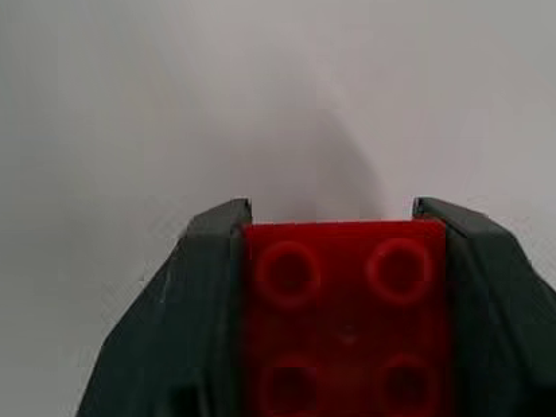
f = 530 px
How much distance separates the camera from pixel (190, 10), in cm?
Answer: 13.1
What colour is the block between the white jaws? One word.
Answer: Black (the jaws are black, not white)
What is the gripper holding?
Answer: A red block with round rings
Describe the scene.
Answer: Two dark gripper jaws sit on either side of a red block at the bottom of the view. The block's face shows round ring shapes. Behind it is a plain, pale grey surface with a soft shadow.
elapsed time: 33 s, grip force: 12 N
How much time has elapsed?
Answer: 33 s
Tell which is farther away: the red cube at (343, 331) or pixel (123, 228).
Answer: pixel (123, 228)
